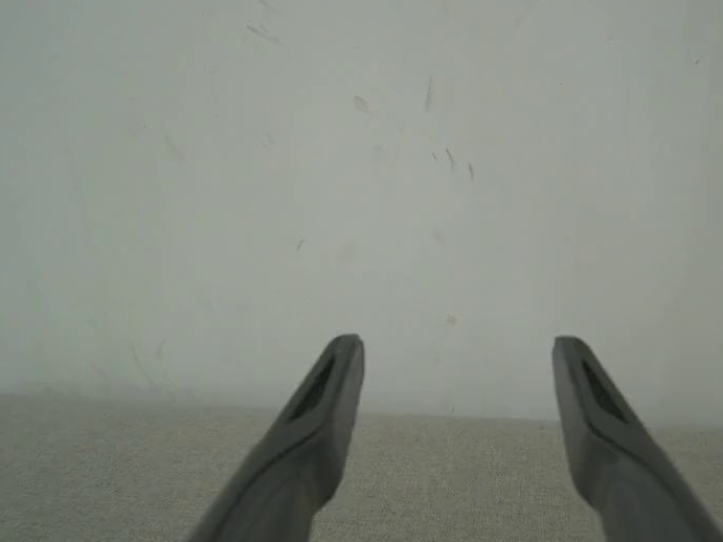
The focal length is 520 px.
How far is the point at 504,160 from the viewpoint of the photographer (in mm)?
454

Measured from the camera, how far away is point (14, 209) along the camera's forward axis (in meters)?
0.656

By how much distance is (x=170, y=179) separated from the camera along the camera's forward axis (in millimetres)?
575

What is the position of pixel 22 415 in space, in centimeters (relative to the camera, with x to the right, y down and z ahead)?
(-30.6, 13.4, 51.7)

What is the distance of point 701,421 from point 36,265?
75.4 centimetres

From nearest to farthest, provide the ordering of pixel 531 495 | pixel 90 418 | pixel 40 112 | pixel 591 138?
1. pixel 531 495
2. pixel 591 138
3. pixel 90 418
4. pixel 40 112

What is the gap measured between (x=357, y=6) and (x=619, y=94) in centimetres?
23.0

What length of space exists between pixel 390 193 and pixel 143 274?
0.303 m

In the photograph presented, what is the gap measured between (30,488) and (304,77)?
385mm

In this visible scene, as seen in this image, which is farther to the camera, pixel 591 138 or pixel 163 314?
pixel 163 314

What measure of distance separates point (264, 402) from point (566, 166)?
42.4 centimetres

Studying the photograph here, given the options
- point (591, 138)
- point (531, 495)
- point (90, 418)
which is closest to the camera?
point (531, 495)

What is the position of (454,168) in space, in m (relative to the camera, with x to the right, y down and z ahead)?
(0.084, -0.093, 0.472)

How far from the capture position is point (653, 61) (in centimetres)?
39.0

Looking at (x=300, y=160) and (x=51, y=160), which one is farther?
(x=51, y=160)

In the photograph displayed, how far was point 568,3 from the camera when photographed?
40.3cm

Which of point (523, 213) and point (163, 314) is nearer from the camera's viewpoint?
point (523, 213)

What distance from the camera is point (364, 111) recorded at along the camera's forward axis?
0.486 m

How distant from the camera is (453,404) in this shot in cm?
54.0

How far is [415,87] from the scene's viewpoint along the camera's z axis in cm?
46.4

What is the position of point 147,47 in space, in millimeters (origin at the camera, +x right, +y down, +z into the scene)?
(-193, -204, 540)

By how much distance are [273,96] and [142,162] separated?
16.3cm

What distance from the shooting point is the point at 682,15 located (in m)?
0.375
